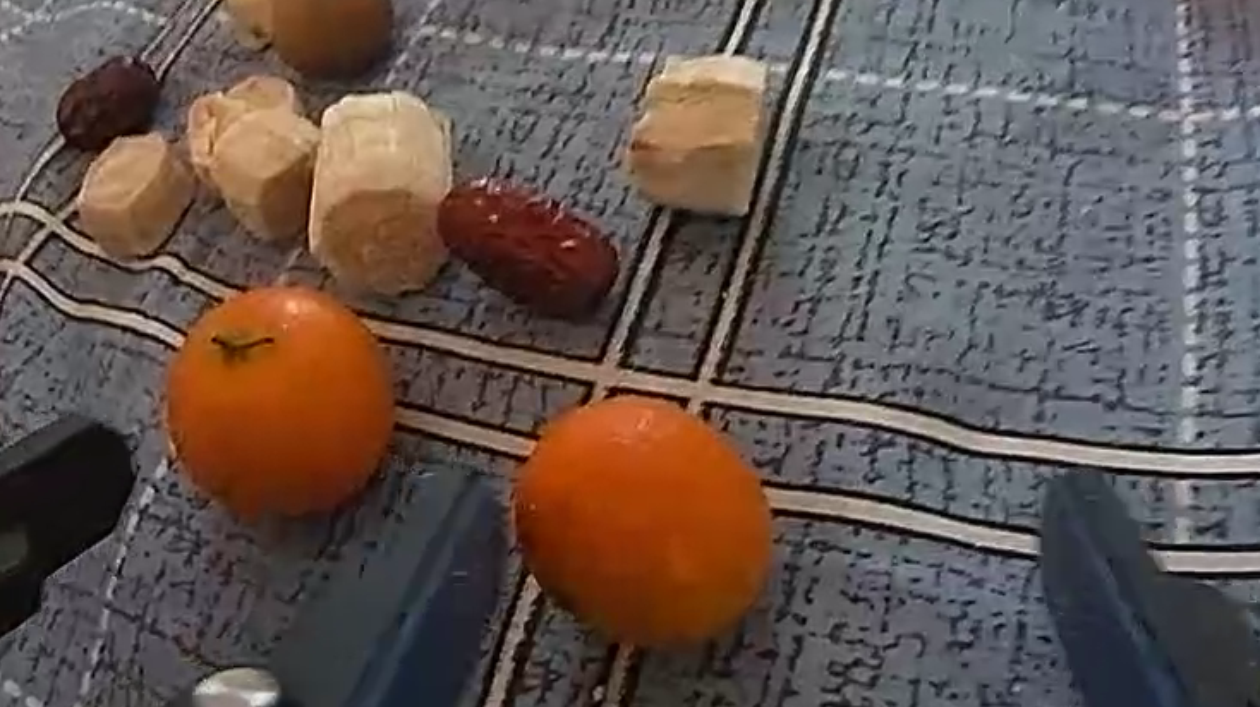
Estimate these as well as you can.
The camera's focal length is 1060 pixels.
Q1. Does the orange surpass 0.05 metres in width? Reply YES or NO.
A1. NO.

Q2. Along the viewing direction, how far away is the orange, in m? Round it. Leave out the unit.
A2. 0.12

